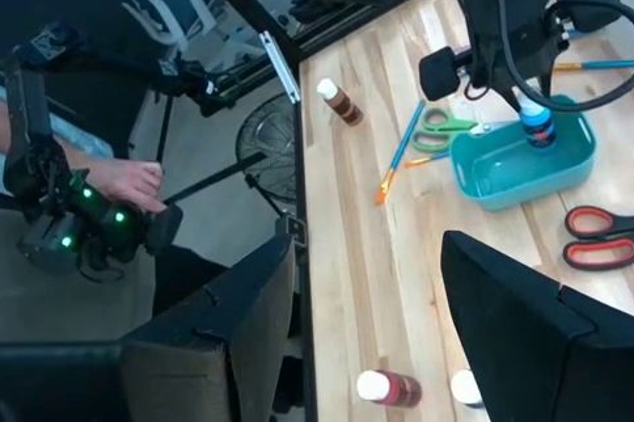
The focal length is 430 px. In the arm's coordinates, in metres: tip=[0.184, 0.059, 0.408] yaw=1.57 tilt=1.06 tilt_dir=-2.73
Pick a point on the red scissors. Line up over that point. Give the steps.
Red scissors: at (607, 249)
Where the gripper would land: (603, 394)
Offset right in the image ~ 0.044 m
Offset up in the image ~ 0.136 m
Image right, in the arm's axes = (cos(yaw), sin(yaw)) = (cos(1.57), sin(1.57)) = (0.001, 1.000)
Image up, in the arm's axes = (-sin(yaw), cos(yaw)) = (-1.000, 0.001)
Move = offset right * image right + offset up * image up = 0.044 * (0.001, 1.000) + 0.136 * (-1.000, 0.001) = (-0.136, 0.044) m
Target = tip + move = (0.184, 0.059) + (-0.136, 0.044) = (0.048, 0.103) m
Distance to move = sqrt((-0.136)**2 + 0.044**2) = 0.143 m
Already lined up (within 0.02 m)? 0.143 >= 0.02, so no
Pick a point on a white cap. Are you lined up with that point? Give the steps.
White cap: at (373, 383)
Where the gripper would land: (603, 394)
Offset right in the image ~ -0.188 m
Offset up in the image ~ 0.013 m
Image right, in the arm's axes = (cos(yaw), sin(yaw)) = (cos(1.57), sin(1.57)) = (0.001, 1.000)
Image up, in the arm's axes = (-sin(yaw), cos(yaw)) = (-1.000, 0.001)
Move = offset right * image right + offset up * image up = -0.188 * (0.001, 1.000) + 0.013 * (-1.000, 0.001) = (-0.013, -0.188) m
Target = tip + move = (0.184, 0.059) + (-0.013, -0.188) = (0.171, -0.129) m
Distance to move = sqrt((-0.013)**2 + (-0.188)**2) = 0.188 m
Lined up (within 0.02 m)? 0.188 >= 0.02, so no
